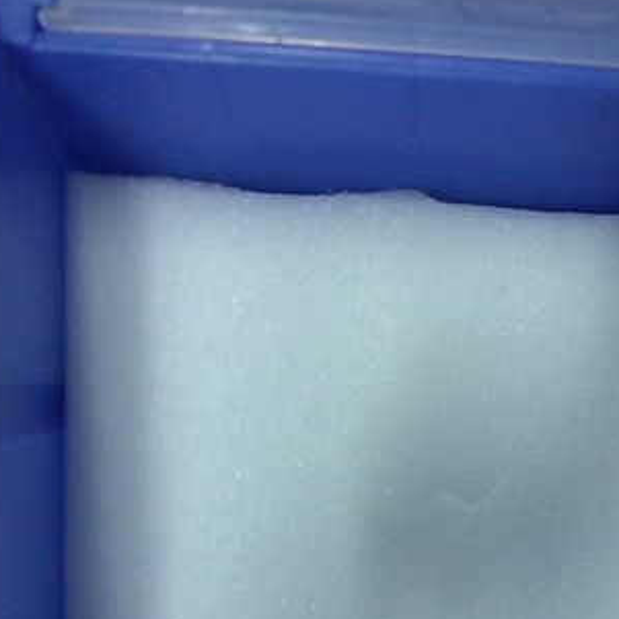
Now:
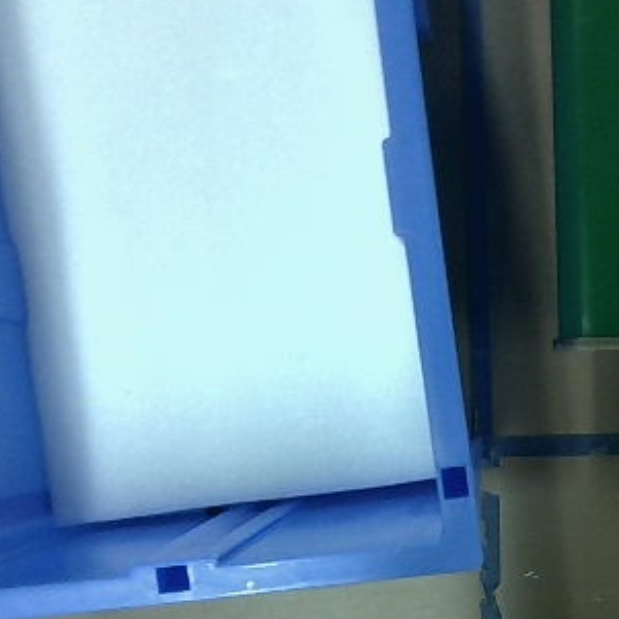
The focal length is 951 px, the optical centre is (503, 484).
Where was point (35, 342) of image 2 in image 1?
out of view
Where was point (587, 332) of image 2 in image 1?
out of view
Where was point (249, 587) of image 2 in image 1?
out of view
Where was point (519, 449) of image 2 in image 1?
out of view
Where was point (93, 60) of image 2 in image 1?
[249, 438]
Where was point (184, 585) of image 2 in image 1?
out of view
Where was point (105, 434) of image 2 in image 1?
out of view
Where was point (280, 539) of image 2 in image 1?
out of view
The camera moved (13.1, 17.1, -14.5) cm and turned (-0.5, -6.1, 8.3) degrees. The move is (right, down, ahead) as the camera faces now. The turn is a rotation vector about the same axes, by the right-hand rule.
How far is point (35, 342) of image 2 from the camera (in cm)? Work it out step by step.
Same point in image 1: out of view, so can't triangulate
Estimated depth: about 41.5 cm
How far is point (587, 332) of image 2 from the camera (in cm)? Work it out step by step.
Same point in image 1: out of view, so can't triangulate
Estimated depth: about 36.8 cm
